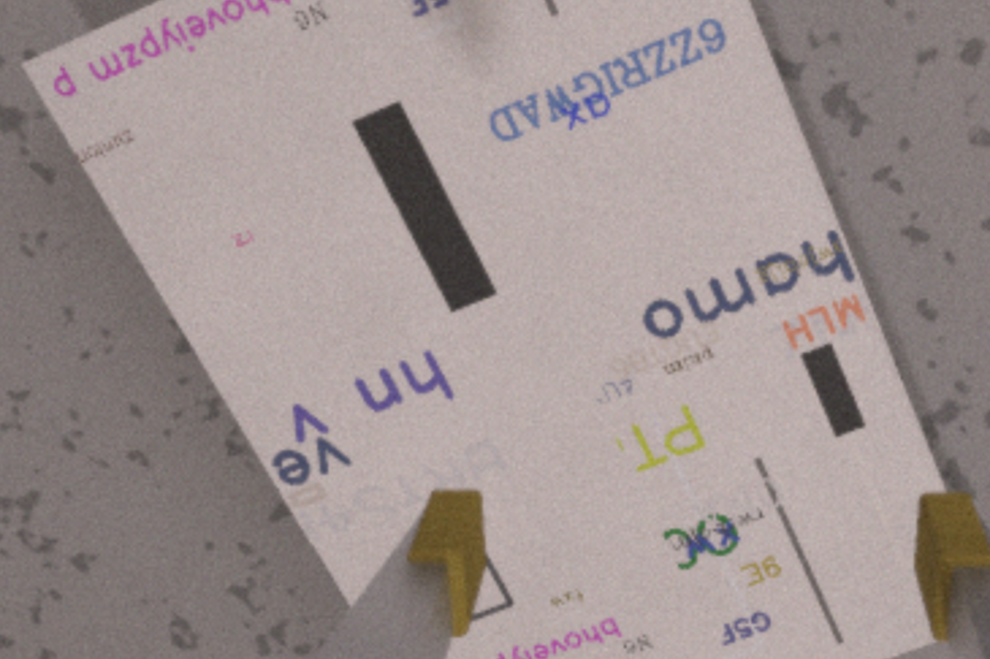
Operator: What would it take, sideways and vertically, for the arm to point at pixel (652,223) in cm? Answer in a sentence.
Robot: Shift 1.0 cm left and 0.6 cm up.
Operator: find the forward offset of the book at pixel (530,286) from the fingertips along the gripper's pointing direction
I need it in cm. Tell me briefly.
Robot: Roughly 9.9 cm ahead of the tips.
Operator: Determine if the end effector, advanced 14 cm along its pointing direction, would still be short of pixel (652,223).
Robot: No
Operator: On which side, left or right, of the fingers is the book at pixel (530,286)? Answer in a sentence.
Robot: That's left.
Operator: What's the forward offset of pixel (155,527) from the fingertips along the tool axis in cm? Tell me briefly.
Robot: 12.2 cm ahead.
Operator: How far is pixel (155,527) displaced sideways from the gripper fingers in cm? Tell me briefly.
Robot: 13.1 cm left, approximately.
